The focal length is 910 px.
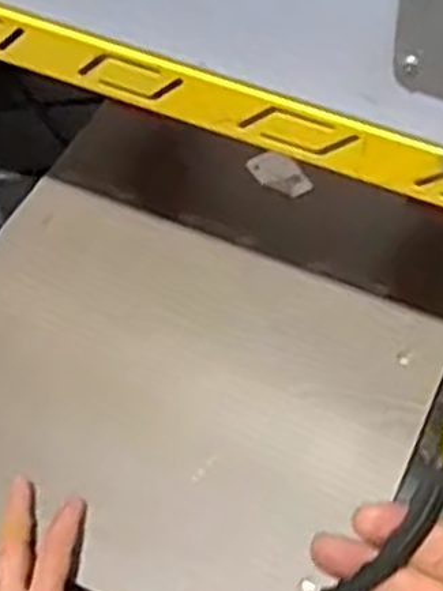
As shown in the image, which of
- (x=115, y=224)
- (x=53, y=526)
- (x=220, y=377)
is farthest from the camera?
(x=115, y=224)

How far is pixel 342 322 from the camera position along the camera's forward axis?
70.7 cm

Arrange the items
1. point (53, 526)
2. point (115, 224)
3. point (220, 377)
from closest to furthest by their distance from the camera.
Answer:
point (53, 526), point (220, 377), point (115, 224)

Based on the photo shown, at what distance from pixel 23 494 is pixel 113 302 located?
174 millimetres

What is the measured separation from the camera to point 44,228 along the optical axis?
2.685 ft

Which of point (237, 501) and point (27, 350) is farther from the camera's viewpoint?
point (27, 350)

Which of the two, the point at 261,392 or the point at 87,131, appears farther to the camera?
the point at 87,131

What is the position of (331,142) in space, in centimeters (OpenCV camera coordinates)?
(6.8, -9.5, 55.6)

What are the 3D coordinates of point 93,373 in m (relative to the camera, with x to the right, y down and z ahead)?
(-0.101, 0.062, 0.745)

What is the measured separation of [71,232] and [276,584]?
34.9cm

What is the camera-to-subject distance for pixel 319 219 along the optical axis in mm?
823

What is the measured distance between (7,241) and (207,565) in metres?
0.34

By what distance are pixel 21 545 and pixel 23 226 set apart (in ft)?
0.96

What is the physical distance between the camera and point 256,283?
0.75 metres

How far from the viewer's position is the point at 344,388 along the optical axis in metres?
0.69

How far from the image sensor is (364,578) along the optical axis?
355 mm

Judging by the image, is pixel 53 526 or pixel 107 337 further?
pixel 107 337

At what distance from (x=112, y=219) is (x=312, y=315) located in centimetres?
20.9

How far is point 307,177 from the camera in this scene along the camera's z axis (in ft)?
2.73

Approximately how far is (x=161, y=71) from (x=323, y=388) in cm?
26.9

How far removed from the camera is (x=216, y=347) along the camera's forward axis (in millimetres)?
737

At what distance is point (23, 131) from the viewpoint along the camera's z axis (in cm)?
106.9

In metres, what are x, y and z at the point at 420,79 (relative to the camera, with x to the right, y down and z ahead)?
(0.107, -0.116, 0.477)
